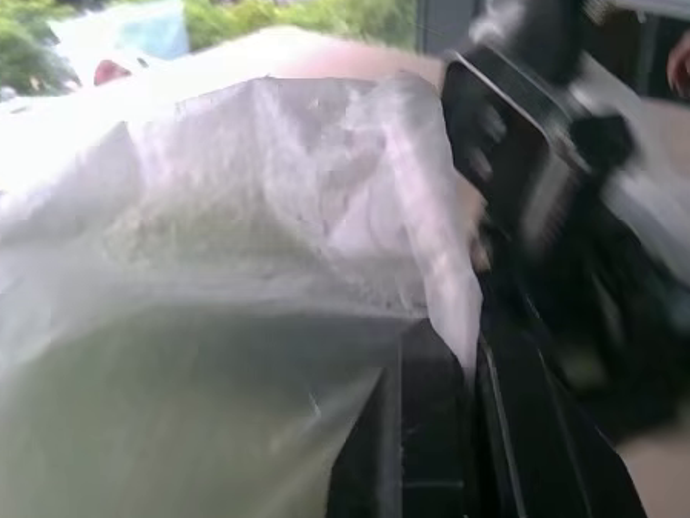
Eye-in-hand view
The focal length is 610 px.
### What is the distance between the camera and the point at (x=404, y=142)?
4.1 in

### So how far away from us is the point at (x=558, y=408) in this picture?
2.5 in

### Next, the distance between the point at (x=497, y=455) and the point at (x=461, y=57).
3.9 in

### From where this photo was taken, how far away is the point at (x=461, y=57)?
5.3 in

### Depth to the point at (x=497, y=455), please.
2.4 in

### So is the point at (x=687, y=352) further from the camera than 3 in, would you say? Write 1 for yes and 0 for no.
1

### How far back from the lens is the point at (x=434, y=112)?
4.4 in

